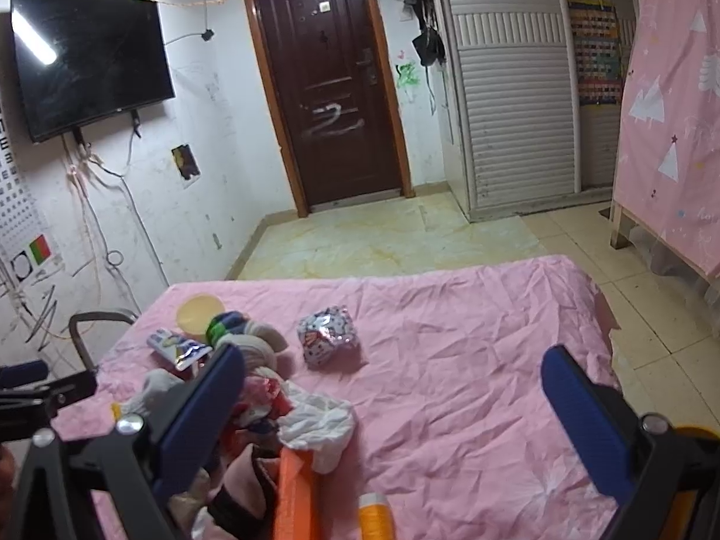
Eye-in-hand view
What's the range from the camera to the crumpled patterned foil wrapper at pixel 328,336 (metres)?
0.316 metres
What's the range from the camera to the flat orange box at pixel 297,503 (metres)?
0.177 metres
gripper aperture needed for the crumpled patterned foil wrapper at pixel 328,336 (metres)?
0.053 metres
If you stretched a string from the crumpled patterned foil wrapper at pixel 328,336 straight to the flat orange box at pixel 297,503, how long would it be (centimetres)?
16.0 centimetres
